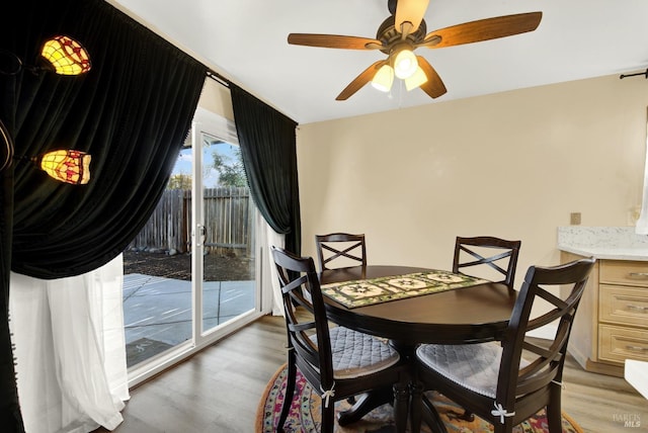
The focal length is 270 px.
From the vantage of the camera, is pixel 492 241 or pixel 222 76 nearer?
pixel 492 241

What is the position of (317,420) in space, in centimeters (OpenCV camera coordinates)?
(-4, 118, 155)

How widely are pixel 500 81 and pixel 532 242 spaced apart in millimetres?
1564

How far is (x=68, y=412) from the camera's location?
1377 millimetres

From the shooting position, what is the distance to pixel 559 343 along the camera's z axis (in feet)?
3.59

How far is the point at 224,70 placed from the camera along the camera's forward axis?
2336mm

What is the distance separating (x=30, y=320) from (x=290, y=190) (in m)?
2.38

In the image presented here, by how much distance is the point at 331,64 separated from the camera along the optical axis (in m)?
2.22

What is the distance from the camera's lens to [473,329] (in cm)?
101

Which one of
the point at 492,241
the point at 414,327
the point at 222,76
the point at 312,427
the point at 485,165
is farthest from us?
the point at 485,165

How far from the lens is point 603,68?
89.5 inches

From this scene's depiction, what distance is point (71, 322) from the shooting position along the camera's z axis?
1388 millimetres

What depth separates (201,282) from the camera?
2365mm

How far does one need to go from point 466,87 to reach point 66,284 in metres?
3.39

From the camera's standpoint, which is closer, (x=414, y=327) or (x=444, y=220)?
(x=414, y=327)

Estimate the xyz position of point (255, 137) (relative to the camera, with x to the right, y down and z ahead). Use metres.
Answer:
(-0.69, -0.80, 2.71)

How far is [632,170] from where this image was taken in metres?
2.33

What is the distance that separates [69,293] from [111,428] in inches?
30.6

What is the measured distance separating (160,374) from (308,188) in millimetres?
2455

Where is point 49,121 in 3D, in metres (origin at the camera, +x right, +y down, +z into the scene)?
(-1.25, -0.43, 1.22)

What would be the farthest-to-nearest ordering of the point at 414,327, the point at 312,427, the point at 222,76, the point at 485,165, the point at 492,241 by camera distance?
the point at 485,165, the point at 222,76, the point at 492,241, the point at 312,427, the point at 414,327

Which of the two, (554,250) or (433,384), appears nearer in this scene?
(433,384)

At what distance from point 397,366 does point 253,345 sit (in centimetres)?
159
